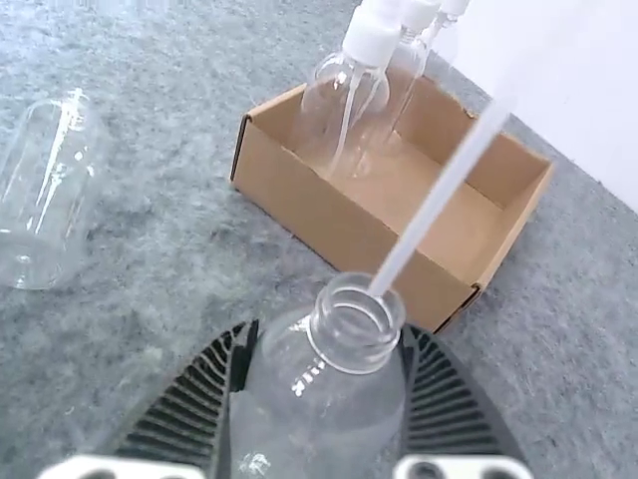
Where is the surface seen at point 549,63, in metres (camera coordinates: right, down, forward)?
(0.217, -0.161, 0.420)

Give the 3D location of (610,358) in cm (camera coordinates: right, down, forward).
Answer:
(17.4, 7.1, 26.6)

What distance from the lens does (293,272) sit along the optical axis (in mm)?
247

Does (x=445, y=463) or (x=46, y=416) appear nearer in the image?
(x=445, y=463)

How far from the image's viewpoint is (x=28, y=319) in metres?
0.198

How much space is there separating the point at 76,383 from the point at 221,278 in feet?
0.254

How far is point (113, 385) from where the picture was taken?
188mm

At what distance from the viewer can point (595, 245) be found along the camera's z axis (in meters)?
0.317

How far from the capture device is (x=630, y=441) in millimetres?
237

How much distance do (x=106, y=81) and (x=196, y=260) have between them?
162 mm

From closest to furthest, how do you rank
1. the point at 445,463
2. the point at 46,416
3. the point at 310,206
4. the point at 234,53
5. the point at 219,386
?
the point at 445,463
the point at 219,386
the point at 46,416
the point at 310,206
the point at 234,53

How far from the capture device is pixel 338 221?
0.784ft

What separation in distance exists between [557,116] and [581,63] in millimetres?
48

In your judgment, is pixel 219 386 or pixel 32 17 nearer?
pixel 219 386

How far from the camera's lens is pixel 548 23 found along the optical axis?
409 mm

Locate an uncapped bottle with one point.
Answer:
(339, 390)

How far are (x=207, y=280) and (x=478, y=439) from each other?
0.551ft

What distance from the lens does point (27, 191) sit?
0.782 ft
